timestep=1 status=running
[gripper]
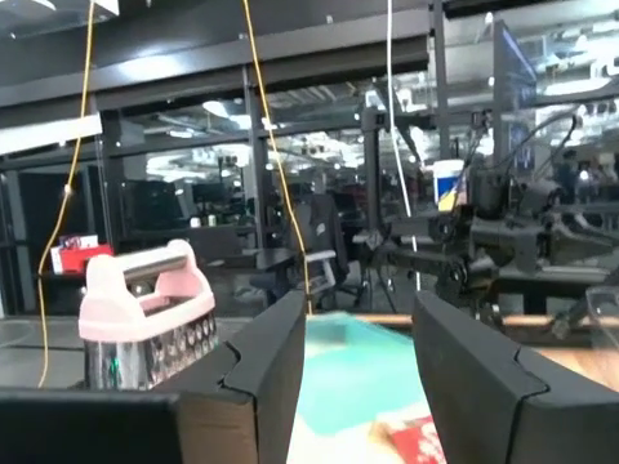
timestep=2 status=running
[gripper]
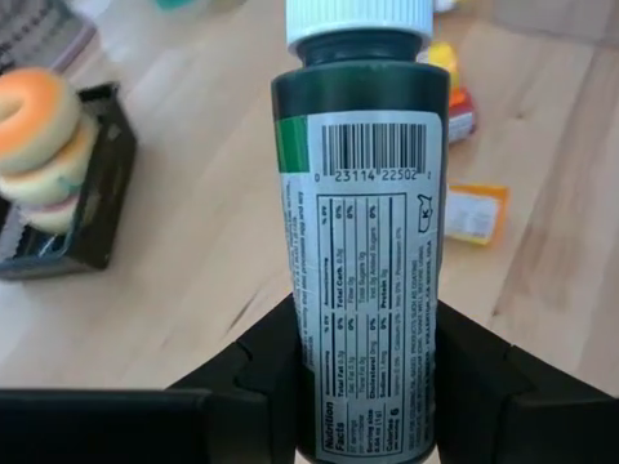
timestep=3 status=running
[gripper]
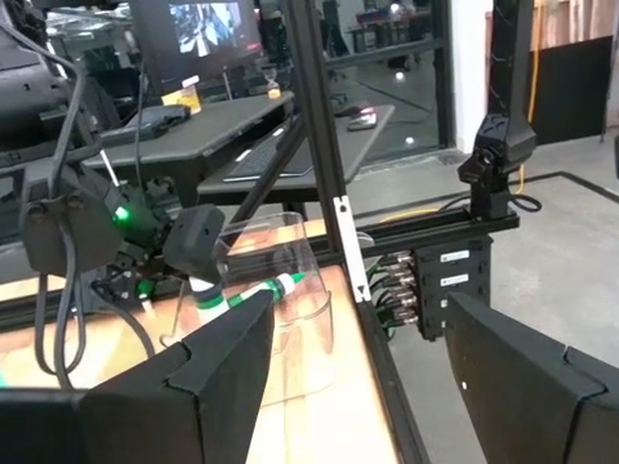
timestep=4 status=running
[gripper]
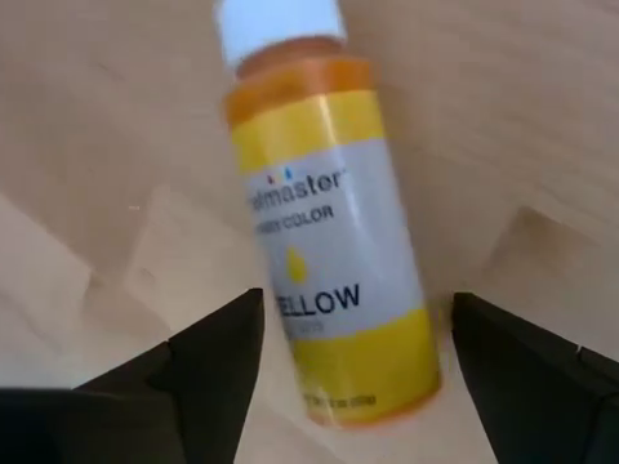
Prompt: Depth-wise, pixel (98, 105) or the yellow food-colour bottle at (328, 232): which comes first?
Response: yellow food-colour bottle at (328, 232)

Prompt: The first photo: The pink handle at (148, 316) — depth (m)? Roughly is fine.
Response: 0.4

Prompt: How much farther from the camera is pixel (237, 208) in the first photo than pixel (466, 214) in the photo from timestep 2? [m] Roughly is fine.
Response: 3.7

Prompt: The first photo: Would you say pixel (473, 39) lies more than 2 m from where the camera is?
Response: Yes

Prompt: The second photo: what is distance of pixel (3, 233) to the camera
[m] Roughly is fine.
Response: 0.3

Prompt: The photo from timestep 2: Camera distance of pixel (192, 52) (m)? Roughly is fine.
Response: 0.4

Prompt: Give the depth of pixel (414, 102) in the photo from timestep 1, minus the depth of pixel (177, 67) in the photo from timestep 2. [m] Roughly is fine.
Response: 3.0

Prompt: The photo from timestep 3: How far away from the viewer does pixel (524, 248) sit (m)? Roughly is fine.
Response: 2.2

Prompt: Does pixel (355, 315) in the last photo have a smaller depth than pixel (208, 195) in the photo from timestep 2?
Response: Yes

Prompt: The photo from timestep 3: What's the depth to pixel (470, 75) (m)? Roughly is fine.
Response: 3.1

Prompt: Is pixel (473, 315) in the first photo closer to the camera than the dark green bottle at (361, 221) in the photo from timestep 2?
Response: No

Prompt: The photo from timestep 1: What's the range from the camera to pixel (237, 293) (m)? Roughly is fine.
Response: 4.0

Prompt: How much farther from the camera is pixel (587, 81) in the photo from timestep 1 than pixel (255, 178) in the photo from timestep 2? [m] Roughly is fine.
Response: 2.9

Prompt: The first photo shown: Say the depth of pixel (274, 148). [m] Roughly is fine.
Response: 3.6

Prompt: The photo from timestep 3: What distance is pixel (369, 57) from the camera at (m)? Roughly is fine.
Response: 3.4

